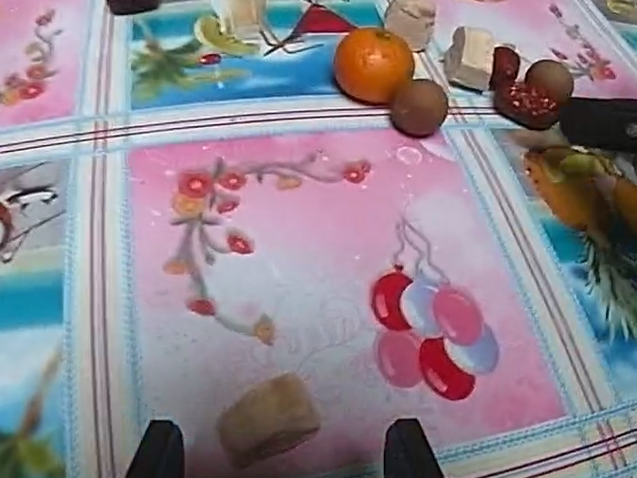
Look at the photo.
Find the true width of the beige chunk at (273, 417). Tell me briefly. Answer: Probably around 1.9 cm.
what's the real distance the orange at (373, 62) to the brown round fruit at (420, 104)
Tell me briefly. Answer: I get 2.5 cm.
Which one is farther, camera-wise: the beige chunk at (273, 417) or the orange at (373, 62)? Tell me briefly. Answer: The orange sits farther back.
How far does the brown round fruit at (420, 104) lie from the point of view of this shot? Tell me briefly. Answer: Roughly 20.4 cm from the viewpoint.
